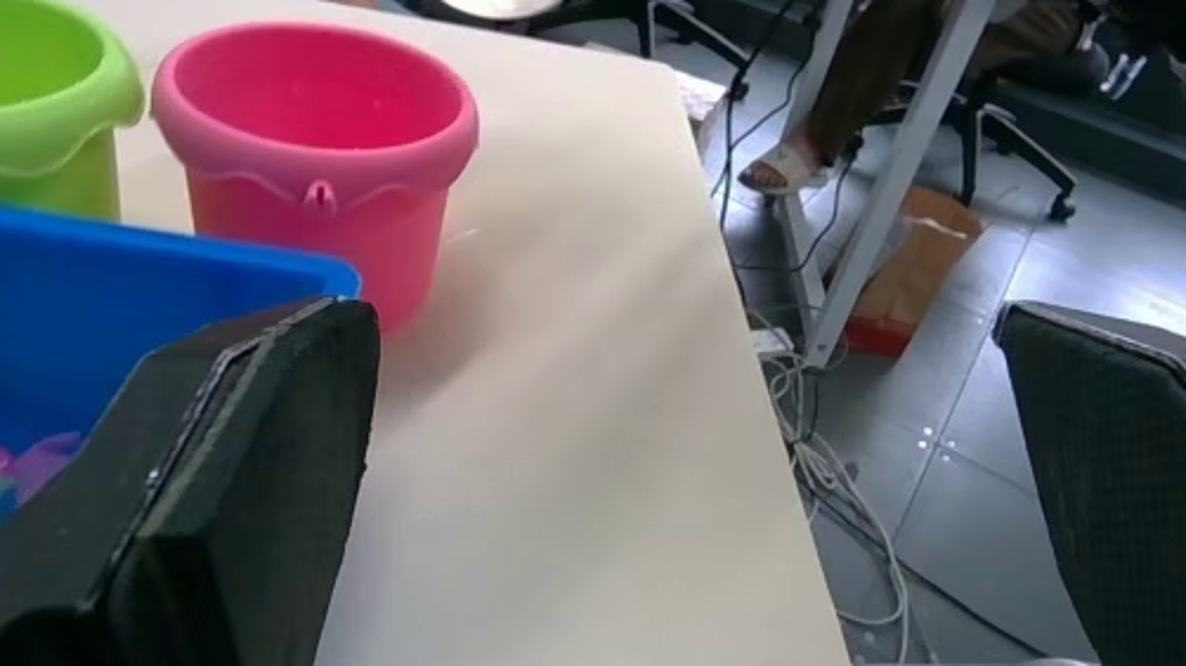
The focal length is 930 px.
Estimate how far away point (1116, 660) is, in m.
0.078
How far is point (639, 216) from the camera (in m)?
0.496
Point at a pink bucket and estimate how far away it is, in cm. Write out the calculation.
Location: (289, 164)
Edges: (163, 64), (443, 211)
Apparent size = √((443 − 163)² + (211 − 64)²) = 316 px
Physical size ≈ 10.7 cm
Depth = focal length × physical size ÷ apparent size = 930 × 10.7 ÷ 316 = 31.5 cm
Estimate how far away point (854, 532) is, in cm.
132.2
